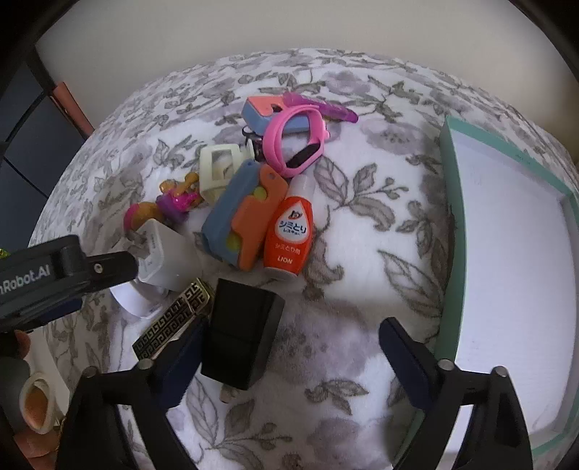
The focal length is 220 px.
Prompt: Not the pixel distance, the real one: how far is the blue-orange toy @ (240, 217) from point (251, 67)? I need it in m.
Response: 0.374 m

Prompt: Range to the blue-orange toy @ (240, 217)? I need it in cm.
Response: 13.2 cm

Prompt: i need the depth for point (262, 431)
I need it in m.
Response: 0.108 m

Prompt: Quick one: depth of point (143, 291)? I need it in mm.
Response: 124 mm

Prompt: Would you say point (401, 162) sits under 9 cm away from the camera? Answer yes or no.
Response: No

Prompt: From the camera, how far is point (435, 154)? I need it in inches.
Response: 6.6 in

